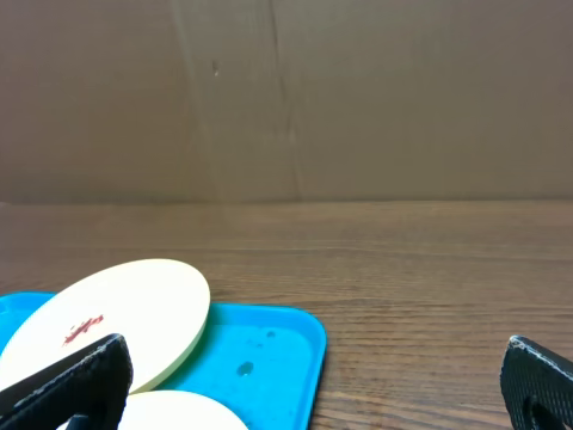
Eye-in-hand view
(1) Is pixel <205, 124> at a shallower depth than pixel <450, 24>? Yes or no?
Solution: no
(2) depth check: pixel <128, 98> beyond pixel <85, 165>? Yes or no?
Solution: no
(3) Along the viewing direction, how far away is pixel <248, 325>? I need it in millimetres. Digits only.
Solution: 378
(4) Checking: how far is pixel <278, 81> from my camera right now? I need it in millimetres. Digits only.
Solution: 564
